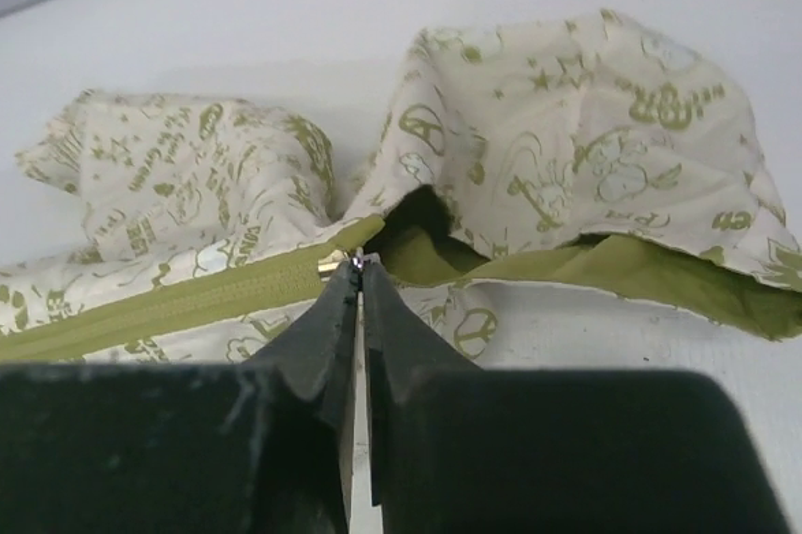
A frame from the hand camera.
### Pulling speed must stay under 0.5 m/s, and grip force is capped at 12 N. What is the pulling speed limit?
The pulling speed must stay under 0.5 m/s.

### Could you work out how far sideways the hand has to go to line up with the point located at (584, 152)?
right: 124 mm

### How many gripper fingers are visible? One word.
Two

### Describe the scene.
A dark gripper is at the metal slider of an olive-green zipper on a pale fabric item with green printed designs. The zipper is closed to the left of the slider and open to the right, showing a green inside. The fabric lies crumpled on a white surface.

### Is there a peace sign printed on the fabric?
Yes, in green.

